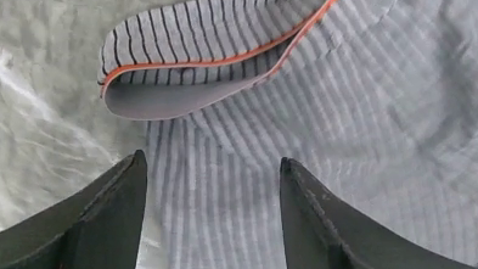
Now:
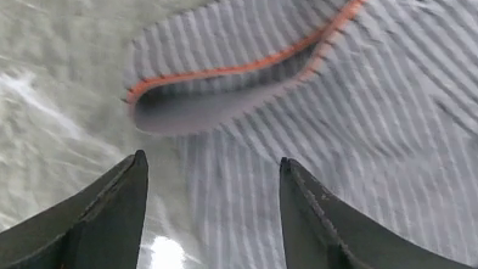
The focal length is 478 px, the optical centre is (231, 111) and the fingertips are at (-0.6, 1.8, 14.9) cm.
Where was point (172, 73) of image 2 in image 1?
[146, 63]
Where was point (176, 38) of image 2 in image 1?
[153, 30]
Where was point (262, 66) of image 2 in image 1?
[232, 62]
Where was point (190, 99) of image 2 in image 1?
[161, 88]
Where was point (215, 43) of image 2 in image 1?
[190, 38]
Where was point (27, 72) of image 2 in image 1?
[4, 52]
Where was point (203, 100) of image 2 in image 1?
[174, 90]
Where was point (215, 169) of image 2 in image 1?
[180, 158]
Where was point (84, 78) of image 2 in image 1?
[60, 62]
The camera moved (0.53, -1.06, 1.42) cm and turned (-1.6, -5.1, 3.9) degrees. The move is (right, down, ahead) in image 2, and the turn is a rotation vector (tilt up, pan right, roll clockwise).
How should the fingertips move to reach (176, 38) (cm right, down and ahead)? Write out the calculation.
Match in image 1: (153, 30)
Lens distortion: small
Corrected for the turn = (153, 30) rotated by (1.6, 5.1, -3.9) degrees = (190, 21)
Shift in y = 21 - 38 = -17 px
Pixels from centre = 21 - 111 = -90 px
Depth = (focal length * move down - pixels from centre * move ahead) / shift = (478 * (-1.06) - (-90) * 1.42) / (-17) = (-506.68 - (-127.8)) / (-17) = -378.88 / (-17) = 22.3 cm
Right of the camera = (x - centre x) * depth / focal length = (176 - 231) * 22.3 / 478 = -2.6 cm
Down from the camera = (y - centre y) * depth / focal length = (38 - 111) * 22.3 / 478 = -3.4 cm
Offset = (right, down, depth) - fingertips = (-2.6, -3.4, 22.3) - (-0.6, 1.8, 14.9) = (-2.0, -5.2, 7.4) cm
Between the fingers? no
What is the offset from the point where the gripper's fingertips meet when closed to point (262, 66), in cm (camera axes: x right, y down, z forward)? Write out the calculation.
Match in image 1: (232, 62)
Lens distortion: small
Corrected for the turn = (232, 62) rotated by (1.6, 5.1, -3.9) degrees = (271, 47)
Shift in y = 47 - 66 = -19 px
Pixels from centre = 47 - 111 = -64 px
Depth = (focal length * move down - pixels from centre * move ahead) / shift = (478 * (-1.06) - (-64) * 1.42) / (-19) = (-506.68 - (-90.88)) / (-19) = -415.8 / (-19) = 21.9 cm
Right of the camera = (x - centre x) * depth / focal length = (262 - 231) * 21.9 / 478 = 1.4 cm
Down from the camera = (y - centre y) * depth / focal length = (66 - 111) * 21.9 / 478 = -2.1 cm
Offset = (right, down, depth) - fingertips = (1.4, -2.1, 21.9) - (-0.6, 1.8, 14.9) = (2.0, -3.9, 7.0) cm
Between the fingers? no
